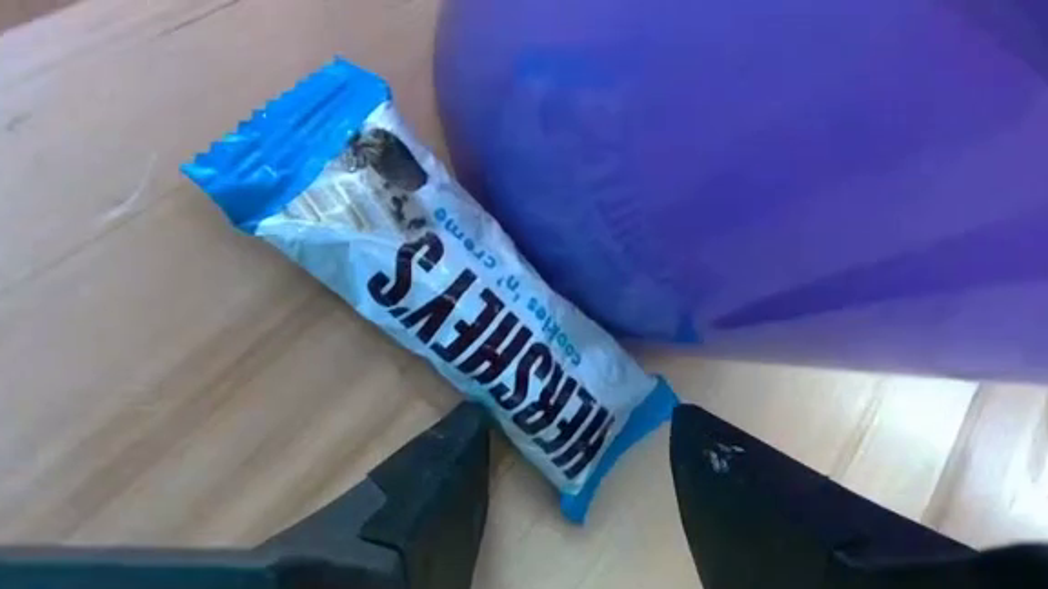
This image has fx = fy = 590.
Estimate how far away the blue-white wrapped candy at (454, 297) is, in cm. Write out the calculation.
Actual size ≈ 8.3 cm
Edge pixels: (264, 107), (615, 458)
Apparent size = √((615 − 264)² + (458 − 107)²) = 496 px
Depth = focal length × actual size ÷ apparent size = 590 × 8.3 ÷ 496 = 9.9 cm
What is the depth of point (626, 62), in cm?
6.8
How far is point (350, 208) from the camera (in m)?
0.09
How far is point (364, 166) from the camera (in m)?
0.09
